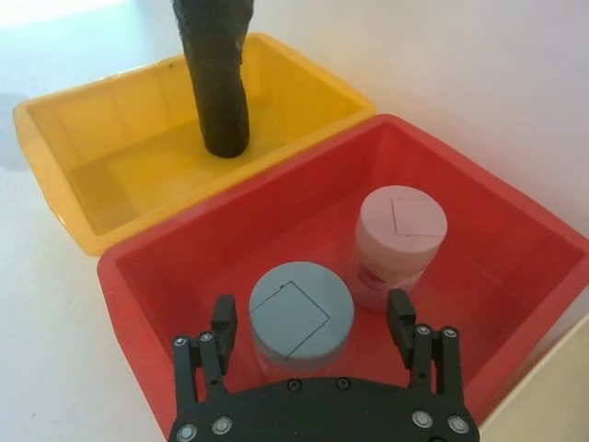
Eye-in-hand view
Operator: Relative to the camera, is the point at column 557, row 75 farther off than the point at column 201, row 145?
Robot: No.
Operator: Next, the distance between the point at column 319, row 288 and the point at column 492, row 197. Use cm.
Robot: Around 15.1 cm.
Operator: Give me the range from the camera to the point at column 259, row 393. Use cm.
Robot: Around 10.9 cm.
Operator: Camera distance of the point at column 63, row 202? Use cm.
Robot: Around 23.2 cm.
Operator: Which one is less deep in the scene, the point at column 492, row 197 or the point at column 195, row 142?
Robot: The point at column 492, row 197.
